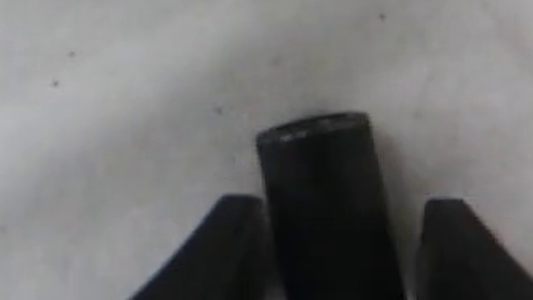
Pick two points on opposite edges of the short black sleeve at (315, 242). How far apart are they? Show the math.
Real size ≈ 1.7 cm
Edge pixels: (273, 250), (391, 228)
Size in the image = √((391 - 273)² + (250 - 228)²) = 120 px
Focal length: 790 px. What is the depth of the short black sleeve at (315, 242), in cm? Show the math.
Depth = focal length · real size / size in the image = 790 · 1.7 / 120 = 11.2 cm
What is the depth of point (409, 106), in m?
0.124
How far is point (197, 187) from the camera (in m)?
0.121
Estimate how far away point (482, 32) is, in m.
0.125
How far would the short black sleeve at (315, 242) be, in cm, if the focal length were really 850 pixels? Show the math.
Depth = focal length · real size / size in the image = 850 · 1.7 / 120 = 12.0 cm
